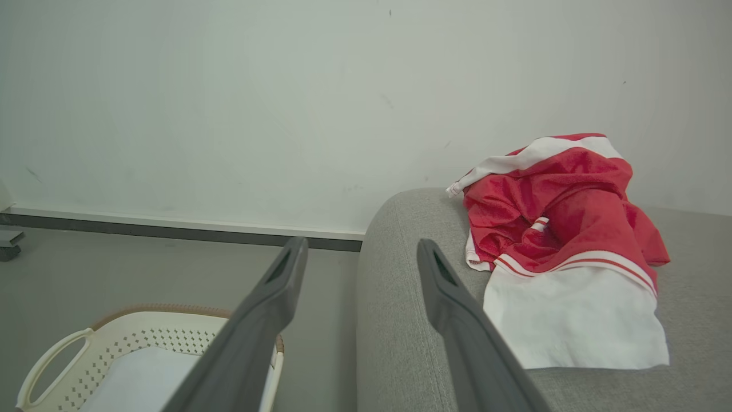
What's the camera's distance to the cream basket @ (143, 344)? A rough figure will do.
46 cm
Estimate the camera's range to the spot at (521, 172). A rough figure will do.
31 cm
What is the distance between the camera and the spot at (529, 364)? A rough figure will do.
20 cm
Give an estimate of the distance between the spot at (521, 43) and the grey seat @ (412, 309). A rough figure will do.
60 cm
